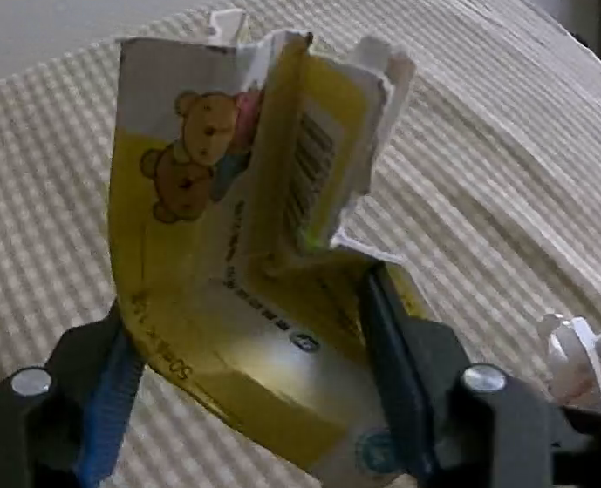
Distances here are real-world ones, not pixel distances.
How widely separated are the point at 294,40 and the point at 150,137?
0.101 ft

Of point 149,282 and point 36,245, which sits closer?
point 149,282

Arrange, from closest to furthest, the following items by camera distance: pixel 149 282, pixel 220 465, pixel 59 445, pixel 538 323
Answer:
1. pixel 59 445
2. pixel 149 282
3. pixel 220 465
4. pixel 538 323

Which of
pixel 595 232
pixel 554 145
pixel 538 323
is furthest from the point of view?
pixel 554 145

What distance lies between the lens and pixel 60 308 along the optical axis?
24.2 cm

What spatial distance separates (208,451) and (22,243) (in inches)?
5.57

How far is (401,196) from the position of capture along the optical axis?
0.316 m

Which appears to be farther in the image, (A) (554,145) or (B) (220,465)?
(A) (554,145)

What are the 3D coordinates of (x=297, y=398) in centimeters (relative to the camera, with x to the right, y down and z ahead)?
(0.0, 2.8, 9.6)

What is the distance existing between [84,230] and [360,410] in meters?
0.214

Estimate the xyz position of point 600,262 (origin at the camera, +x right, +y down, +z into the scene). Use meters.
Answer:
(0.199, 0.020, 0.319)

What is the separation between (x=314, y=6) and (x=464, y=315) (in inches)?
10.61

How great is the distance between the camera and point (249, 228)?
0.343ft

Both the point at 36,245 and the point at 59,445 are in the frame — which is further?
the point at 36,245

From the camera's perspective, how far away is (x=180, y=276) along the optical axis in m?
0.098

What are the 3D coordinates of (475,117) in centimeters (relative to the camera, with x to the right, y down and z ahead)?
(12.7, -8.7, 36.5)

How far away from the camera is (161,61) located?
0.079 metres

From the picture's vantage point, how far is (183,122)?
8.3cm

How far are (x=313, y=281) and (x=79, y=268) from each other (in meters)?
0.186

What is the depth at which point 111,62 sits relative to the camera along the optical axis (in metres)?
0.330

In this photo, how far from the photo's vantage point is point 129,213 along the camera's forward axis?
0.300ft

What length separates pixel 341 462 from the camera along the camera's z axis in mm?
92

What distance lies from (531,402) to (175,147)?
0.070 meters
